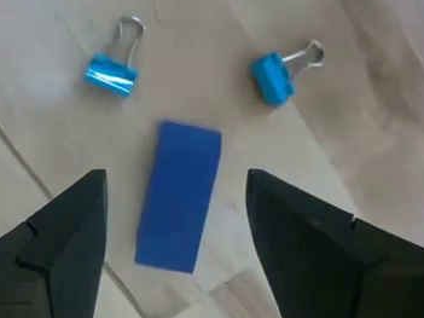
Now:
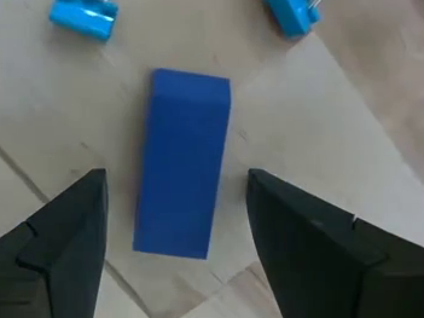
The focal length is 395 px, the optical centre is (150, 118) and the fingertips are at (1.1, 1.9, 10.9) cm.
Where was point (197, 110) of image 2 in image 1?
[194, 154]
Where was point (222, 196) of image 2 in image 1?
[209, 224]
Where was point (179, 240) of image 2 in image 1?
[172, 256]
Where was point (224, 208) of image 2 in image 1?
[208, 234]
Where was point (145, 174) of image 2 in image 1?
[149, 206]
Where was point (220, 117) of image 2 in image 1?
[212, 161]
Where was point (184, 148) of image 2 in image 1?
[181, 187]
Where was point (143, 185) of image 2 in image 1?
[145, 211]
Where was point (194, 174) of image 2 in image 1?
[188, 208]
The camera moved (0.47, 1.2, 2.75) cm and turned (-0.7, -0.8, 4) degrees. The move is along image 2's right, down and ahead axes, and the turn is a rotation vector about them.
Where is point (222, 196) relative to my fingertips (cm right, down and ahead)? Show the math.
In image 1: (209, 224)
Lens distortion: small
With the camera's turn undone = (209, 224) rotated by (0.7, 0.8, -4) degrees = (222, 215)
Parallax in y = 215 − 196 = 19 px
Pixels from centre = 215 − 118 = 97 px
Depth = (focal length × move down − pixels from centre × move ahead) ÷ parallax = (395 × 1.2 − 97 × 2.75) ÷ 19 = (474 − 266.75) ÷ 19 = 207.25 ÷ 19 = 10.9 cm
Right of the camera = (x − centre x) × depth ÷ focal length = (222 − 150) × 10.9 ÷ 395 = 2.0 cm
Down from the camera = (y − centre y) × depth ÷ focal length = (196 − 118) × 10.9 ÷ 395 = 2.2 cm
Offset = (right, down, depth) − fingertips = (2.0, 2.2, 10.9) − (1.1, 1.9, 10.9) = (0.9, 0.3, 0.0) cm
Is that point where the fingertips would close? yes
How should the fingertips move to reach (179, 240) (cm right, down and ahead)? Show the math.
In image 1: (172, 256)
Lens distortion: small
With the camera's turn undone = (172, 256) rotated by (0.7, 0.8, -4) degrees = (187, 249)
Parallax in y = 249 − 240 = 9 px, too small to triangulate
Depth by eye ≈ 10.7 cm
Right of the camera = (x − centre x) × depth ÷ focal length = (179 − 150) × 10.7 ÷ 395 = 0.8 cm
Down from the camera = (y − centre y) × depth ÷ focal length = (240 − 118) × 10.7 ÷ 395 = 3.3 cm
Offset = (right, down, depth) − fingertips = (0.8, 3.3, 10.7) − (1.1, 1.9, 10.9) = (-0.3, 1.4, -0.2) cm
Is that point where the fingertips would close? maybe
